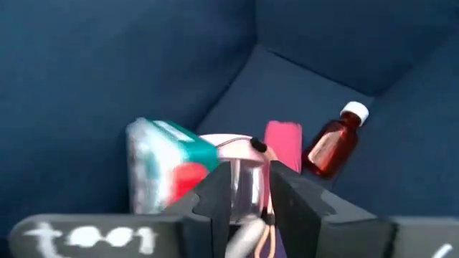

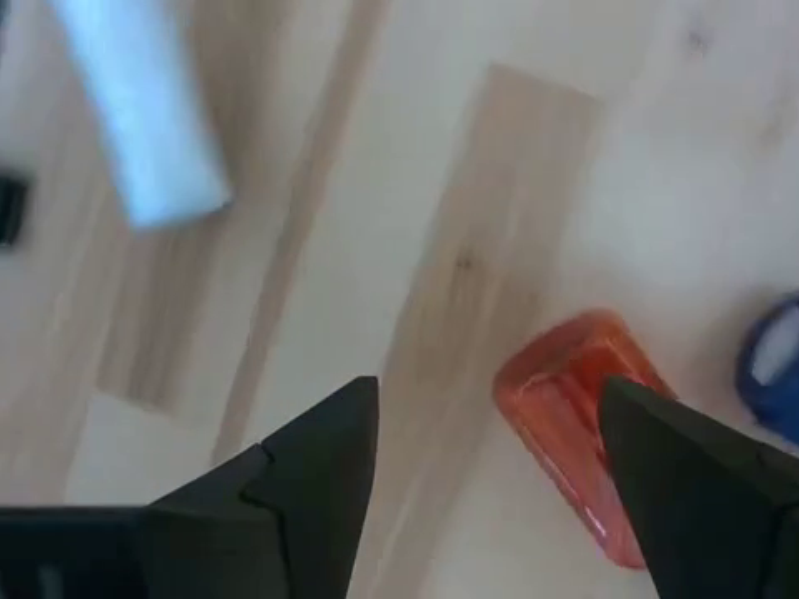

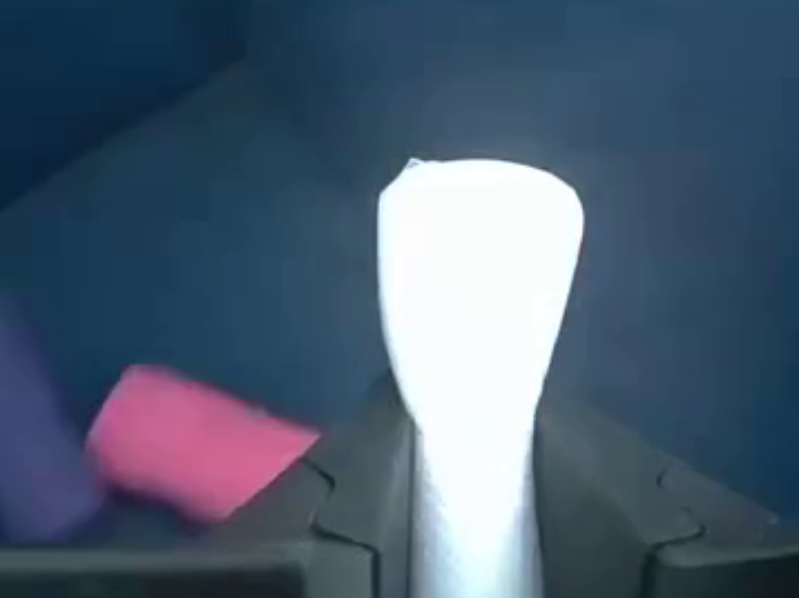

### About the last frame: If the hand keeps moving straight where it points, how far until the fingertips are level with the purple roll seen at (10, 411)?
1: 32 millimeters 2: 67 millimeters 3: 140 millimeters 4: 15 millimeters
3

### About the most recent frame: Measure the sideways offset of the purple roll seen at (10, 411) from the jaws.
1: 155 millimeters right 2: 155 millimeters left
2

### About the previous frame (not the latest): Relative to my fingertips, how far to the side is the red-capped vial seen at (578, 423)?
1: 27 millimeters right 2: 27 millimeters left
1

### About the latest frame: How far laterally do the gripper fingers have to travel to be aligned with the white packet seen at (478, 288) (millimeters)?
1 millimeter right.

